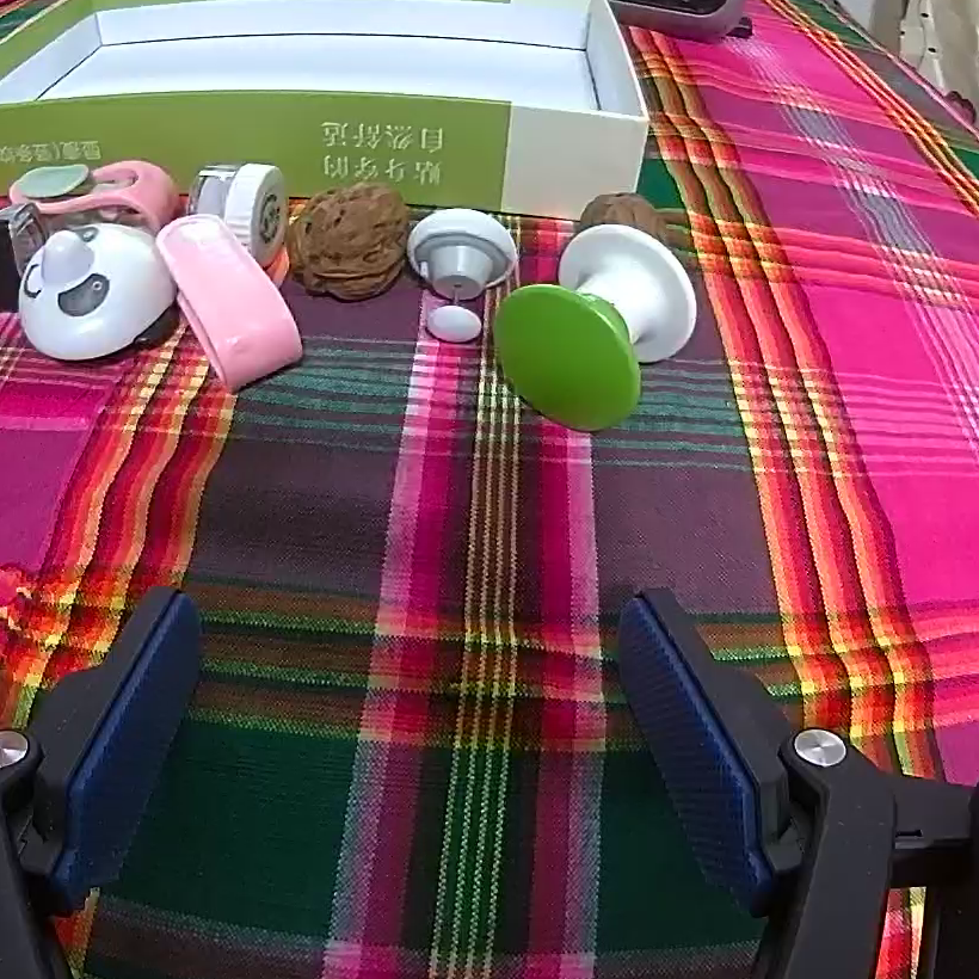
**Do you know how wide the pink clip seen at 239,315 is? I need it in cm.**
1.9

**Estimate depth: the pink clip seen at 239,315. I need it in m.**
0.144

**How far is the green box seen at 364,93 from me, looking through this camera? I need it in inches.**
7.1

